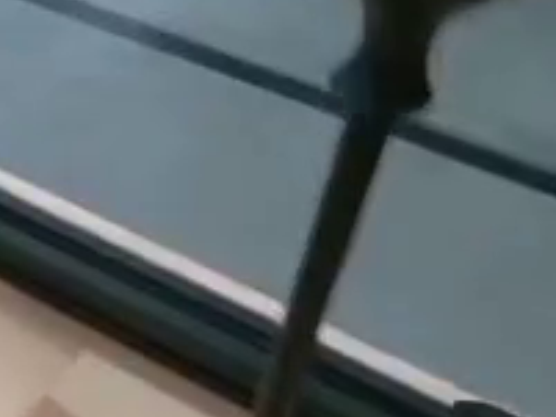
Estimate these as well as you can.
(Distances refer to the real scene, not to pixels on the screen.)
Straight-line distance, pixel [543, 122] to pixel [109, 147]? A rough figure will do. Reply in plain English. Around 0.9 m, point to point.
how far apart pixel [529, 354] and pixel [233, 12]
A rough figure will do. Reply in plain English. roughly 1.1 m
Could you work out the distance between pixel [211, 277] and pixel [521, 20]? A rough figure will do. Reply in plain English. About 2.2 m, straight-line.
What distance is pixel [109, 147] from the camera at? A rough figure will do. Reply in plain English. Its depth is about 1.7 m.
Depth reading at pixel [233, 12]? A rough figure will do. Reply in plain English. Estimated at 2.2 m.
How far does the camera sit from pixel [529, 354]? A rough figure will do. Reply in plain English. Depth: 1.5 m.
